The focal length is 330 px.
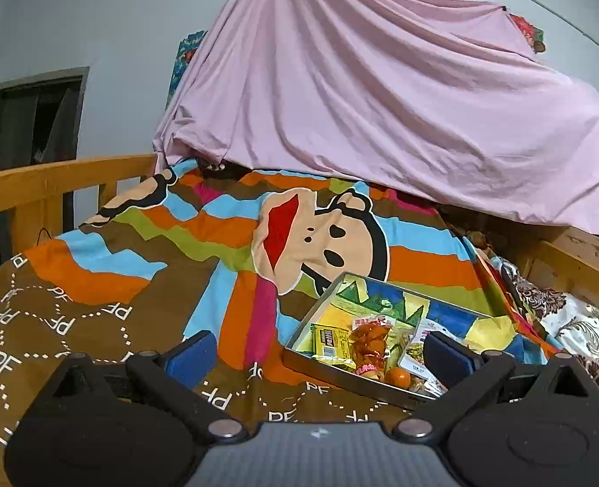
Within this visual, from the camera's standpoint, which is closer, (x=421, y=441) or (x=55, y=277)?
(x=421, y=441)

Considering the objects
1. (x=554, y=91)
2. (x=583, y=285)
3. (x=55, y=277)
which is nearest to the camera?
(x=55, y=277)

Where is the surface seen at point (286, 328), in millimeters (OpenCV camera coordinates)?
(-19, 123, 458)

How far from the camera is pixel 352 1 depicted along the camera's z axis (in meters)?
0.79

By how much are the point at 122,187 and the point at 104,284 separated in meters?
0.37

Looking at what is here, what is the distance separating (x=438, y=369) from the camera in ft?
0.36

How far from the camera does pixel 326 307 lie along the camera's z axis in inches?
20.99

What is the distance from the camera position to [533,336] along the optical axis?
43.2 centimetres

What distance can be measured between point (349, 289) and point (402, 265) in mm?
138

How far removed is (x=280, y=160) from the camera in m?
0.84

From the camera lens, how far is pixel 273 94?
2.932ft

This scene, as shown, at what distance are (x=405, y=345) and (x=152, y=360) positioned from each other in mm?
396

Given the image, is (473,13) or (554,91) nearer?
(554,91)

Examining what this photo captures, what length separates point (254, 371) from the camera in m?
0.34

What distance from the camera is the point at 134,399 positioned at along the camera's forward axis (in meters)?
0.08

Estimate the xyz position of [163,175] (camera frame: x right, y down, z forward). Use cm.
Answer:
(-33.5, -16.9, 73.8)

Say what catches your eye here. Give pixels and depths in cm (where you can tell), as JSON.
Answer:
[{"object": "colourful striped cartoon-monkey quilt", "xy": [231, 250], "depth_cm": 57.8}, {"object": "striped cartoon bedspread", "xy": [143, 258], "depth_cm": 43.7}, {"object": "shallow metal tray", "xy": [348, 383], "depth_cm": 36.9}, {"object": "wooden-railed bed", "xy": [34, 180]}]

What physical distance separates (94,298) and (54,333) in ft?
0.31
